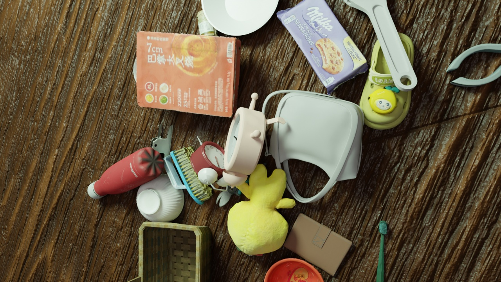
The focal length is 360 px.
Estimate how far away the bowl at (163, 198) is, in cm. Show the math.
Edge pixels: (136, 198), (184, 198)
Physical size across the line of sight ≈ 11.4 cm
Apparent size = 184 - 136 = 48 px
Depth = focal length · physical size / apparent size = 360 · 11.4 / 48 = 85.5 cm
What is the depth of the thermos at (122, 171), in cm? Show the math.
Edge pixels: (88, 193), (162, 156)
Physical size across the line of sight ≈ 19.7 cm
Apparent size = √((162 - 88)² + (193 - 156)²) = 83 px
Depth = focal length · physical size / apparent size = 360 · 19.7 / 83 = 85.4 cm
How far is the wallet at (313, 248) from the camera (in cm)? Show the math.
Edge pixels: (291, 229), (343, 259)
Physical size across the line of sight ≈ 12.6 cm
Apparent size = √((343 - 291)² + (259 - 229)²) = 60 px
Depth = focal length · physical size / apparent size = 360 · 12.6 / 60 = 75.6 cm
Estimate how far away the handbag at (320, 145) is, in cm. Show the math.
Edge pixels: (310, 91), (310, 202)
Physical size across the line of sight ≈ 22.7 cm
Apparent size = 202 - 91 = 111 px
Depth = focal length · physical size / apparent size = 360 · 22.7 / 111 = 73.6 cm
